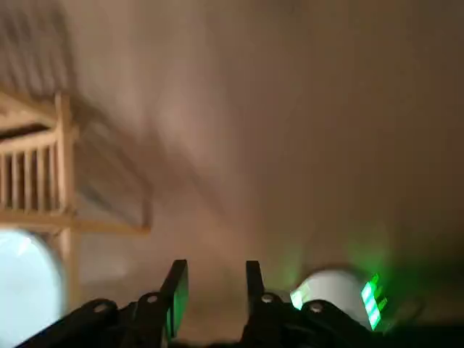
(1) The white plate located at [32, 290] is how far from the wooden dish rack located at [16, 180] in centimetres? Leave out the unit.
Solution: 18.5
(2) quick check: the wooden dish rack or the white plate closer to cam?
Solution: white plate
